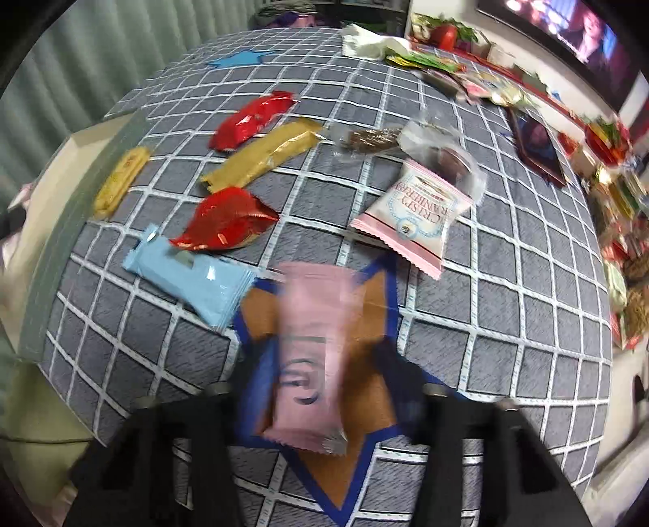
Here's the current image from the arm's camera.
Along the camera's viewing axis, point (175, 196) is 16 cm out.
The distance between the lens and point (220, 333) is 12 cm.
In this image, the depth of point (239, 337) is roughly 12 cm.
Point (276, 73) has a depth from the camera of 23 cm.
